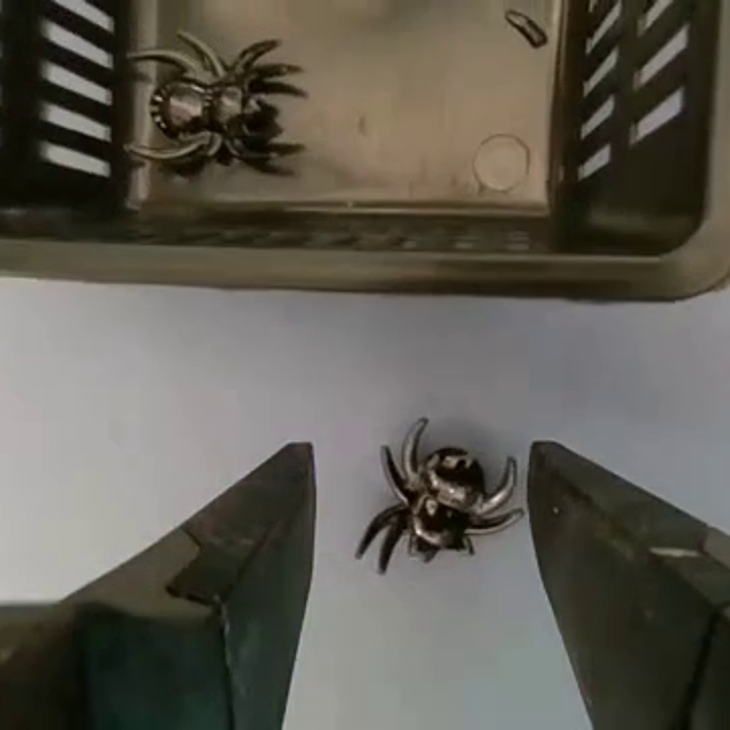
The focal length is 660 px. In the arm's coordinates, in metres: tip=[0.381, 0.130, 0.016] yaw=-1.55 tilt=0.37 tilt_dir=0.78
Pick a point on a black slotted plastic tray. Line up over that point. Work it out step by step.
Black slotted plastic tray: at (286, 256)
Going straight down, the gripper lands at: (442, 454)
Offset right in the image ≈ -0.010 m
Offset up in the image ≈ 0.034 m
Image right, in the arm's axes = (cos(yaw), sin(yaw)) = (cos(-1.55), sin(-1.55)) = (0.021, -1.000)
Image up, in the arm's axes = (-sin(yaw), cos(yaw)) = (1.000, 0.021)
Move = offset right · image right + offset up · image up = -0.010 · (0.021, -1.000) + 0.034 · (1.000, 0.021) = (0.034, 0.011) m
New position = tip + move = (0.381, 0.130) + (0.034, 0.011) = (0.415, 0.141) m
Distance to move = √(0.034² + 0.011²) = 0.036 m
Lined up before the move (within 0.02 m)? 0.036 ≥ 0.02, so no
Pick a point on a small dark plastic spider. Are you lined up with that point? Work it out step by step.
Small dark plastic spider: at (432, 499)
Going straight down, the gripper lands at: (442, 454)
Offset right in the image ≈ -0.001 m
Offset up in the image ≈ -0.009 m
Image right, in the arm's axes = (cos(yaw), sin(yaw)) = (cos(-1.55), sin(-1.55)) = (0.021, -1.000)
Image up, in the arm's axes = (-sin(yaw), cos(yaw)) = (1.000, 0.021)
Move = offset right · image right + offset up · image up = -0.001 · (0.021, -1.000) + (-0.009) · (1.000, 0.021) = (-0.009, 0.001) m
New position = tip + move = (0.381, 0.130) + (-0.009, 0.001) = (0.372, 0.131) m
Distance to move = √((-0.009)² + 0.001²) = 0.009 m
Lined up (within 0.02 m)? 0.009 < 0.02, so yes
